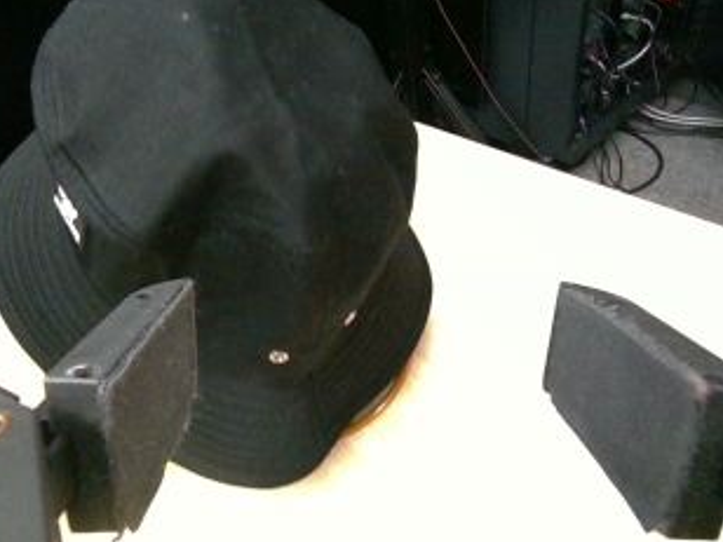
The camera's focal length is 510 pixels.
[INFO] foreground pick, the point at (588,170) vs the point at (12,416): The point at (12,416)
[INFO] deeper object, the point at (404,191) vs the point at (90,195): The point at (404,191)
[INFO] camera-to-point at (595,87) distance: 1.419 meters
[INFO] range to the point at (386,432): 0.327 meters
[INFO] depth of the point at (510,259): 0.416 meters
